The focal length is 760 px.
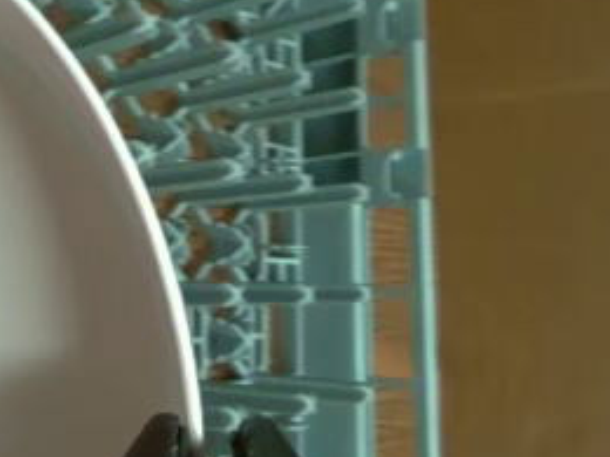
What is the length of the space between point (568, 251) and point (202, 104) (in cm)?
32.5

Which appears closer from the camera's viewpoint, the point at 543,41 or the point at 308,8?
the point at 308,8

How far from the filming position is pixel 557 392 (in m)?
0.592

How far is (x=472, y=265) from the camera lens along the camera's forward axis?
0.631 metres

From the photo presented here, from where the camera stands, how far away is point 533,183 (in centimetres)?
60.6

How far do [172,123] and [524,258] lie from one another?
0.330 m

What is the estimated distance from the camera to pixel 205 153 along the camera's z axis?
1.395ft

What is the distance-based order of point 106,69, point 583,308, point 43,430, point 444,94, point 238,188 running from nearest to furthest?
point 43,430 < point 106,69 < point 238,188 < point 583,308 < point 444,94

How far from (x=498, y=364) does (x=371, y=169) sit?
24.8 cm

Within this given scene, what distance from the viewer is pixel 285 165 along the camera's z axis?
1.501 ft

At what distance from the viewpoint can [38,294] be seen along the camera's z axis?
0.331ft

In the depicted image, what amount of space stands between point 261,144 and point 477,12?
283 mm

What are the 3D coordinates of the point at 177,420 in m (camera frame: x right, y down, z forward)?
(-0.015, 0.023, 0.091)

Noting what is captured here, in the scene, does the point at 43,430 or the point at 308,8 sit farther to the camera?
the point at 308,8

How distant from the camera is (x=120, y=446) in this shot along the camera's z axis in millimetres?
99

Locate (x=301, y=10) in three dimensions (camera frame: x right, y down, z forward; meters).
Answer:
(-0.003, -0.129, 0.446)

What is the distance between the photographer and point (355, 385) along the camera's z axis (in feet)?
1.405

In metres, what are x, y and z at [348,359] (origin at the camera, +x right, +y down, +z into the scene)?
(0.022, 0.072, 0.436)

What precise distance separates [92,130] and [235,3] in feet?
1.065

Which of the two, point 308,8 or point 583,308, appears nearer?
point 308,8

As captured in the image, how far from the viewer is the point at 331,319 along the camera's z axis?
44.1 centimetres

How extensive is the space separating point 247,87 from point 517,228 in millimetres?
302

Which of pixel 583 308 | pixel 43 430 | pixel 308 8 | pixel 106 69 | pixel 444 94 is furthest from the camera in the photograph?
pixel 444 94
